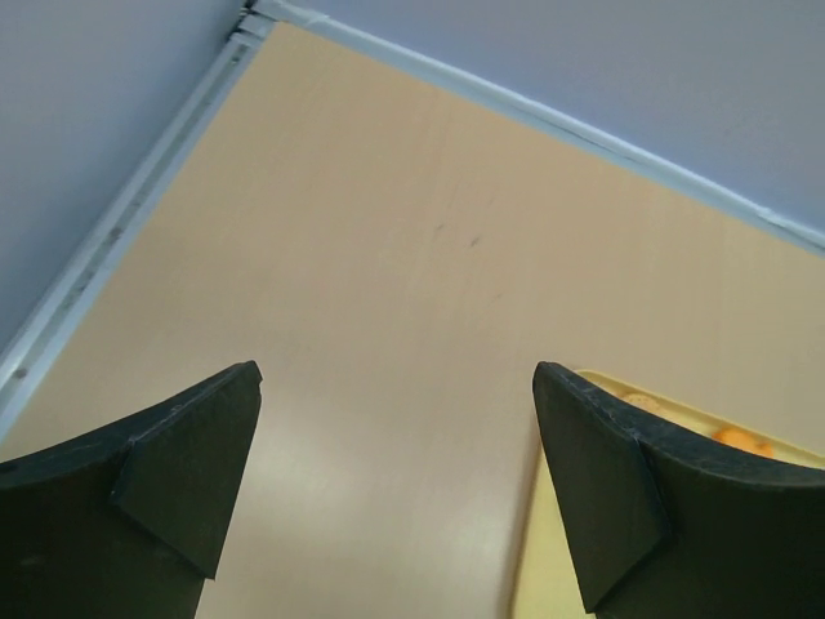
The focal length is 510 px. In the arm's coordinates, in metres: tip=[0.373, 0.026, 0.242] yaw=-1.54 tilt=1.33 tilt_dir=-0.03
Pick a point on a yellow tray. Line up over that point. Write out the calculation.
Yellow tray: pixel (545, 593)
Spot straight below the gripper: (331, 475)
Error right in the picture ≈ 0.155 m
Error up in the picture ≈ -0.077 m
Picture right, in the arm's axes = (cos(yaw), sin(yaw)) = (cos(-1.54), sin(-1.54)) = (0.031, -1.000)
Picture up, in the arm's axes = (-sin(yaw), cos(yaw)) = (1.000, 0.031)
Move = error right × picture right + error up × picture up = 0.155 × (0.031, -1.000) + (-0.077) × (1.000, 0.031) = (-0.072, -0.157) m
New position = tip + move = (0.373, 0.026) + (-0.072, -0.157) = (0.301, -0.131) m
Length of the move = √((-0.072)² + (-0.157)²) = 0.173 m
Lined up before moving (within 0.02 m)? 0.173 ≥ 0.02, so no
